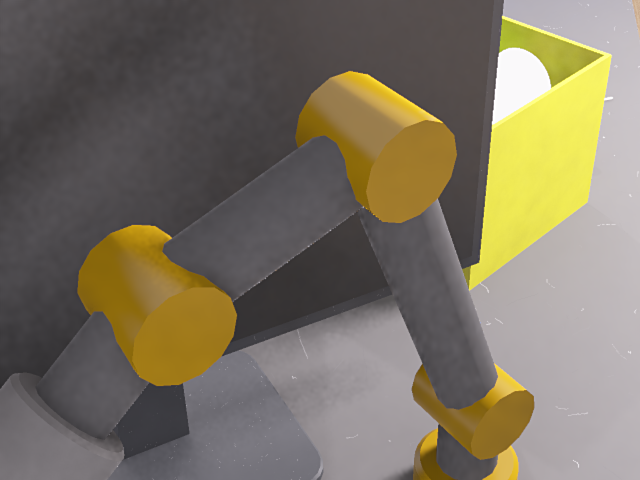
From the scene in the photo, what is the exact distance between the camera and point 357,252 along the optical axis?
2.633ft

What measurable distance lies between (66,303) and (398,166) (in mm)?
280

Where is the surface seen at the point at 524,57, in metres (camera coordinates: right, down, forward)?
(0.192, -0.171, 0.988)

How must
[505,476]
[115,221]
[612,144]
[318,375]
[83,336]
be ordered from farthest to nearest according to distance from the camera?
[612,144], [318,375], [505,476], [115,221], [83,336]

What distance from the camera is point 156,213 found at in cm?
69.3

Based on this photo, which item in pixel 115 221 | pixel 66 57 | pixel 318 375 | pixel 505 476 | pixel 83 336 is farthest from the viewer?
pixel 318 375

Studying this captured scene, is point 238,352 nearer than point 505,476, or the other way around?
point 505,476

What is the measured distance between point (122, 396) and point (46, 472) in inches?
2.01

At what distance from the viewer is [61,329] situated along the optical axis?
707 mm

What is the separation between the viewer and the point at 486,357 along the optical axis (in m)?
0.69

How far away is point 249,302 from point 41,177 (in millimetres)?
200

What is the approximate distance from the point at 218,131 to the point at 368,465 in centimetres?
30.1

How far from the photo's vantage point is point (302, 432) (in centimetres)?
83.5

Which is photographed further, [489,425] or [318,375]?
[318,375]

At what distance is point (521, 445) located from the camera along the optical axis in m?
0.83

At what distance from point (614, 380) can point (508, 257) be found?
0.18 metres

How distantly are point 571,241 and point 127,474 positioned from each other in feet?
1.63

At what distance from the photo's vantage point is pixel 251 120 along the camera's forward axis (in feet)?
2.26

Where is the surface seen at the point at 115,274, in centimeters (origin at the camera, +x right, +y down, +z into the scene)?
(-10.2, 1.7, 52.4)

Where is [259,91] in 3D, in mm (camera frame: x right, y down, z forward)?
(-39, -96, 680)

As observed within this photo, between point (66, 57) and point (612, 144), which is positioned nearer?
point (66, 57)

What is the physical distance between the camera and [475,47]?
2.456 ft

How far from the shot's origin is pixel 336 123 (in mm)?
538
